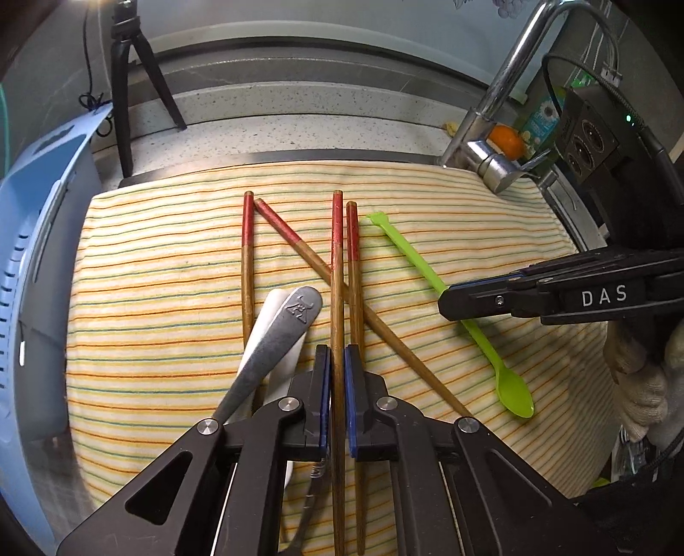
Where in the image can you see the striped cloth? x=171, y=265
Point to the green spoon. x=431, y=282
